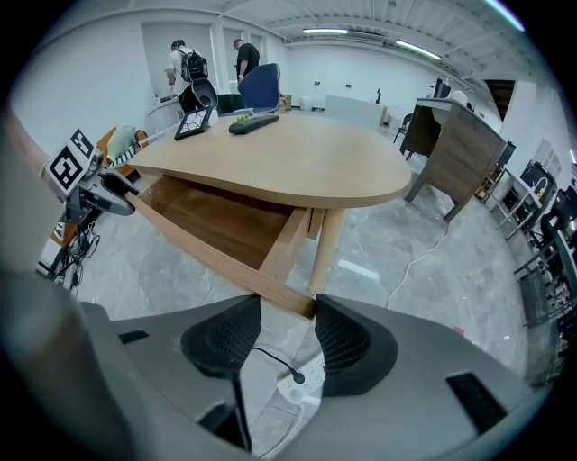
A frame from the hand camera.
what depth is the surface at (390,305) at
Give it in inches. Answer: Approximately 16.6 inches.
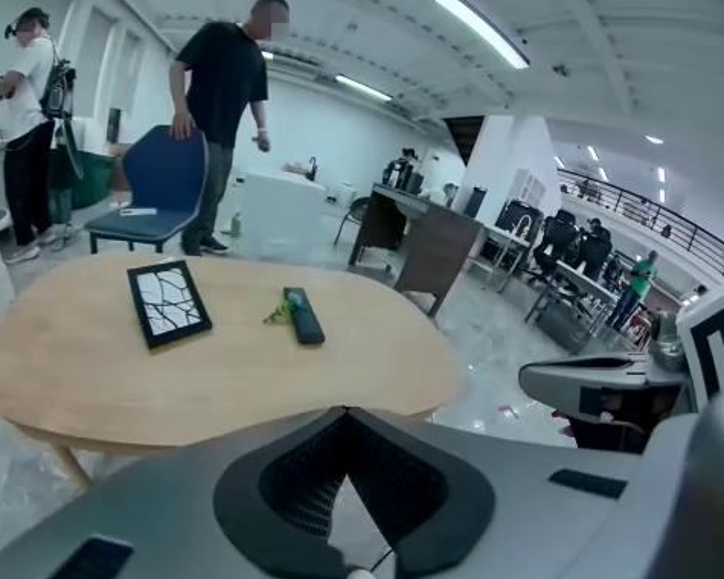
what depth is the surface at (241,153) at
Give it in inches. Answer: Approximately 168.3 inches.
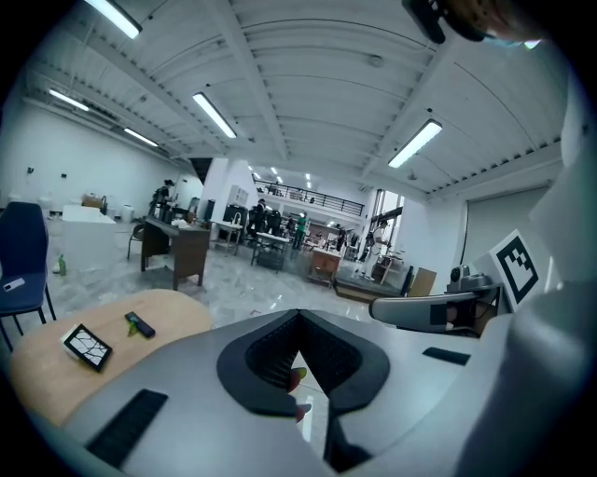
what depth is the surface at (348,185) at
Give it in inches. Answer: Approximately 165.2 inches.
